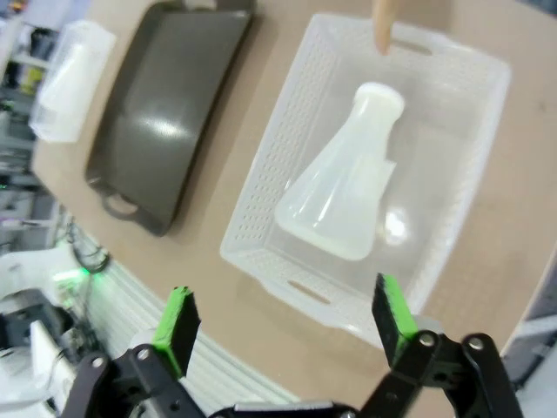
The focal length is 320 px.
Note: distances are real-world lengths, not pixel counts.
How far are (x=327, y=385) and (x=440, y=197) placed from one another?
10.58 inches

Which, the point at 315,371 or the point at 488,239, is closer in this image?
the point at 488,239

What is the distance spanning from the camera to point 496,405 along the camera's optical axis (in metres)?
0.062

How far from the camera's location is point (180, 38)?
47.9 centimetres

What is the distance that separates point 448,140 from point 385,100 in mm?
87

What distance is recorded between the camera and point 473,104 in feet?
0.953

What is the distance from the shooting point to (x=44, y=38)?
2591 mm

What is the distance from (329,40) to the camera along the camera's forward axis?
328 millimetres

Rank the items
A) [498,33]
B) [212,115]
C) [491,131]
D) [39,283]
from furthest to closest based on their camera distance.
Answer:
[39,283] → [212,115] → [498,33] → [491,131]

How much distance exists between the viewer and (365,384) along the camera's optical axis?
345 mm

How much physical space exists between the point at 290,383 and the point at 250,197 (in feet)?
0.837

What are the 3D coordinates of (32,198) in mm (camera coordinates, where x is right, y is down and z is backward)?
(-2517, -181, -2527)

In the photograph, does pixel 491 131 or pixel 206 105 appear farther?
pixel 206 105

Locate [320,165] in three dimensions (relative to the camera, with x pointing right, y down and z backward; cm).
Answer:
(4.0, -5.0, -30.2)

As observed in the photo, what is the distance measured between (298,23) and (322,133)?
0.562ft

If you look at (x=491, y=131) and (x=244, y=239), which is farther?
(x=244, y=239)

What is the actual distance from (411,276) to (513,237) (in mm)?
126

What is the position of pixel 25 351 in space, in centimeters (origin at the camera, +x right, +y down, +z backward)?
(-243.2, 128.8, -211.7)

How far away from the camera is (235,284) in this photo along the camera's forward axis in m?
0.426

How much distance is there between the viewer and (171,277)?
18.85 inches

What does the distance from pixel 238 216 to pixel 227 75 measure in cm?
22.4

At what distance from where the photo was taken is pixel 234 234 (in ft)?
1.124

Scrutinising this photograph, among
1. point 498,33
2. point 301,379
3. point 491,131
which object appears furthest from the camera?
point 301,379
